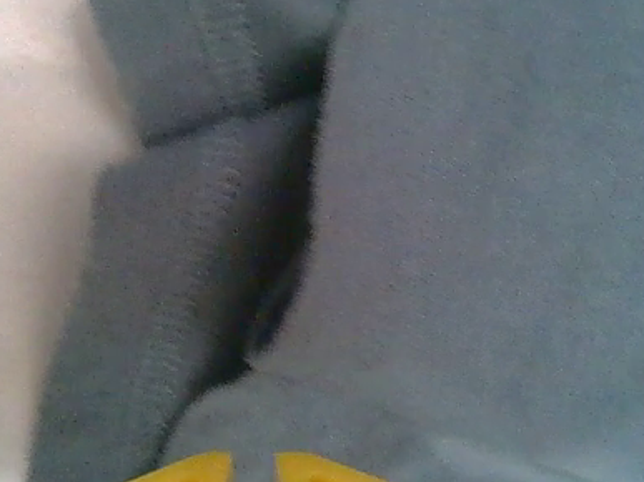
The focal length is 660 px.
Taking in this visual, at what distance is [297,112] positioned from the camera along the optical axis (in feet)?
0.355

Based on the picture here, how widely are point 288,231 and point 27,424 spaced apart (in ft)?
0.179

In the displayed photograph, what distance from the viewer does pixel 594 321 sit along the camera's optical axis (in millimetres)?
140

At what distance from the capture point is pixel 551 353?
138mm

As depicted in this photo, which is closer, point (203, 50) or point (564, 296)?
point (203, 50)

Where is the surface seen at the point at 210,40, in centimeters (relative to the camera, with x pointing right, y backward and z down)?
(-1.7, -9.6, -3.0)

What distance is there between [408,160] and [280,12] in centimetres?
3.3

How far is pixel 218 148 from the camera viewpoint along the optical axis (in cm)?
10.3

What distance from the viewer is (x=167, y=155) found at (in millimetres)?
103

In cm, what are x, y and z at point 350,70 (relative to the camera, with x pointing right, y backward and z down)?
(0.4, -10.4, -2.7)

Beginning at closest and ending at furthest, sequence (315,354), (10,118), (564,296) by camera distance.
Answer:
(10,118), (315,354), (564,296)

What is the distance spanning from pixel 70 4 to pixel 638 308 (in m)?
0.124

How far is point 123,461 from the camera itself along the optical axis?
112 millimetres

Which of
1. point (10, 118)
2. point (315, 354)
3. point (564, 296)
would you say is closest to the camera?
point (10, 118)

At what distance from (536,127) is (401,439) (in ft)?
0.216

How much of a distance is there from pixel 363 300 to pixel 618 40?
0.070 meters

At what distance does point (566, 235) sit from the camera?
13.4 centimetres

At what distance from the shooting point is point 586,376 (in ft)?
0.466

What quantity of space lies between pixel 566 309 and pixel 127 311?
0.284 feet

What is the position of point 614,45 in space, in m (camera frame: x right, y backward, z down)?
(0.055, -0.131, -0.037)

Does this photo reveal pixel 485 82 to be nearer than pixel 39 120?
No

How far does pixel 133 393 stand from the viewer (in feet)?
0.362
